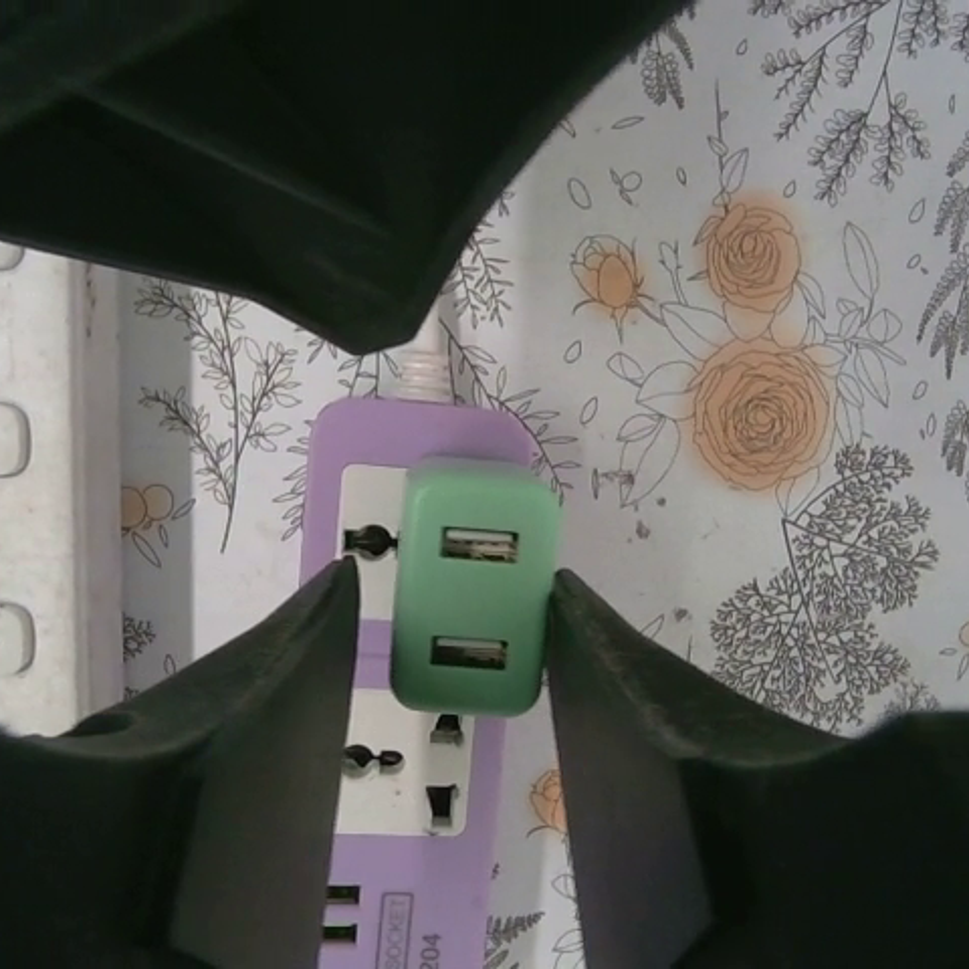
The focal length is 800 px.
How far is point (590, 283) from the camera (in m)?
0.20
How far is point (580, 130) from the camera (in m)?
0.20
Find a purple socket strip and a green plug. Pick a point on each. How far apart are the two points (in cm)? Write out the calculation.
Purple socket strip: at (424, 887), depth ~ 18.1 cm
Green plug: at (483, 519), depth ~ 12.8 cm
Difference across the image ~ 8.8 cm
Depth difference = 18.1 - 12.8 = 5.3 cm
Total distance = sqrt(difference across the image**2 + depth difference**2) = sqrt(8.8**2 + 5.3**2) = 10.3 cm
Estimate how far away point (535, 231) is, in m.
0.20
